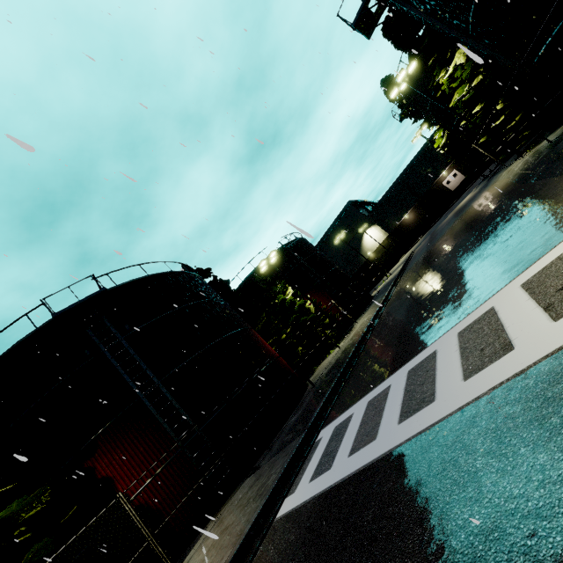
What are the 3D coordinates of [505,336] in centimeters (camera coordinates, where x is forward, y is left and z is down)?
(424, -337, 83)

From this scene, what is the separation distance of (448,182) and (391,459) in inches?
2449

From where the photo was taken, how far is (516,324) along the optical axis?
424 cm

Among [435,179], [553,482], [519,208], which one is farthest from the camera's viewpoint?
[435,179]

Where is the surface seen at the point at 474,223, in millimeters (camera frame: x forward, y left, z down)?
(15086, -10348, -3135)

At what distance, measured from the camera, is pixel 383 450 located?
4.63m

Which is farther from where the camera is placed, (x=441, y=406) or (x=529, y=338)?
(x=441, y=406)

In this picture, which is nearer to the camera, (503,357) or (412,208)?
(503,357)

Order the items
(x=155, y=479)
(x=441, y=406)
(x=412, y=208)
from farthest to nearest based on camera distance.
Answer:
(x=412, y=208) → (x=155, y=479) → (x=441, y=406)

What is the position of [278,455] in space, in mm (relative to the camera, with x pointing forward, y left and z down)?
(9719, 106, 5998)

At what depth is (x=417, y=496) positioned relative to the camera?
10.6 ft

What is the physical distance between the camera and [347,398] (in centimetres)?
899

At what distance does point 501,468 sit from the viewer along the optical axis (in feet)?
8.55

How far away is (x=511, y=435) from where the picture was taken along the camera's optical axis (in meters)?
2.80

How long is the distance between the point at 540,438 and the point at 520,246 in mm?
5730

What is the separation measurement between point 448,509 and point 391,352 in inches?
257

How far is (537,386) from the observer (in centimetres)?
299

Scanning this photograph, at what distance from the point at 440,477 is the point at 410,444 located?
1.00 m

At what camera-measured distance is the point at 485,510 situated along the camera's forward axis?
95.7 inches

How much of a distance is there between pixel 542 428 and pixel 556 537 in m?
0.96

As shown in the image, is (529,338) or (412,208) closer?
(529,338)

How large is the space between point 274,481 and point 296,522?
7.89 feet

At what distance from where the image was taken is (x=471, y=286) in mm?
7410
